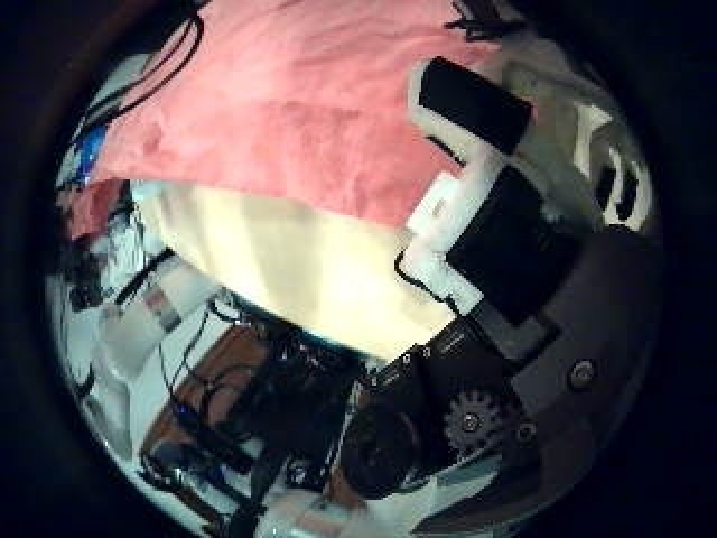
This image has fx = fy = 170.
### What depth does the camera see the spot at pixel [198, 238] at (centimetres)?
Around 19.0 centimeters.

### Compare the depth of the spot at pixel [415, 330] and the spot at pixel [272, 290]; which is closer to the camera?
The spot at pixel [415, 330] is closest.

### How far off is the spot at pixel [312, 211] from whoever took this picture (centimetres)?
About 11.7 centimeters from the camera.

